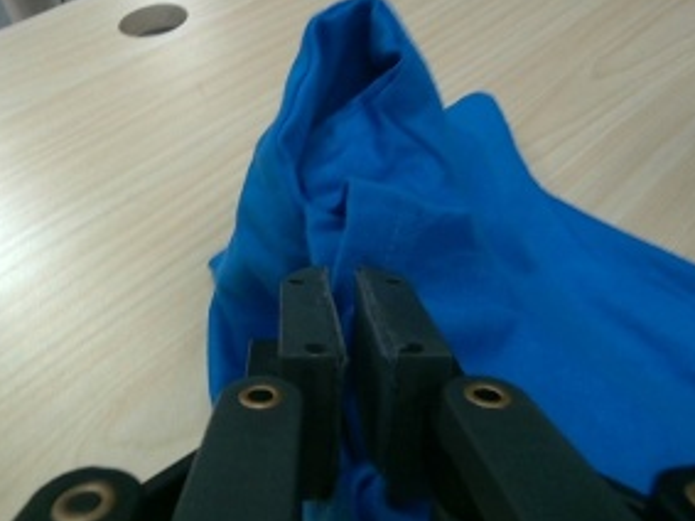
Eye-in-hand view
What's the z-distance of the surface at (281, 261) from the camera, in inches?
About 6.6 in.
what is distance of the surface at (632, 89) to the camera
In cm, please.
I'd estimate 30.0 cm.
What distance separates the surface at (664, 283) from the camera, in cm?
Maybe 20.9 cm.
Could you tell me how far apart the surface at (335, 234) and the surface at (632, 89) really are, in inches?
Somewhere around 8.7 in.
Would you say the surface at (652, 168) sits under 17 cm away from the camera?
No.
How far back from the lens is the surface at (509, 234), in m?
Roughly 0.218 m from the viewpoint.
